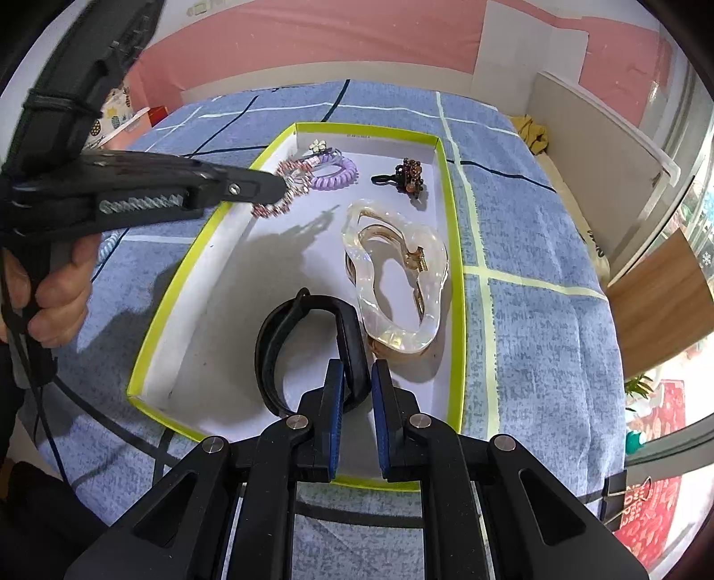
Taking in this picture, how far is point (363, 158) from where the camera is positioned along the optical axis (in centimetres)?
24.7

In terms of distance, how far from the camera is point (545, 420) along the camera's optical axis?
11.7 cm

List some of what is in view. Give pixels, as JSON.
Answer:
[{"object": "black band", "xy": [308, 312]}]

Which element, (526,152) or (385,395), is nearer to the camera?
(385,395)

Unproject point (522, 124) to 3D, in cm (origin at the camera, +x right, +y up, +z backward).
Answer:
(70.5, 73.9, -82.0)

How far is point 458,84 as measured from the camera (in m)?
0.958

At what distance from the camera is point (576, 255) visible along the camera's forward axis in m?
0.187

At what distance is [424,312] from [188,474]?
0.109 meters

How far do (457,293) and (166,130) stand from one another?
1.927ft

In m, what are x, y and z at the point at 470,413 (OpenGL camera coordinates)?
(0.059, -0.058, -0.123)

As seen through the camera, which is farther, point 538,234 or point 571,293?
point 538,234

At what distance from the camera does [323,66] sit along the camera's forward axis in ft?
3.301

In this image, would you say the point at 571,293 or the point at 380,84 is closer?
the point at 571,293

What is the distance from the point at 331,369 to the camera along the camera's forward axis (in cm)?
10.8

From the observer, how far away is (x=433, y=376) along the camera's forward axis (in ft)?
0.438

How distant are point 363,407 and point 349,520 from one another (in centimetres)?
5.7

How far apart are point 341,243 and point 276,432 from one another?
0.137 meters

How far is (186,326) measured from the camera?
138 millimetres
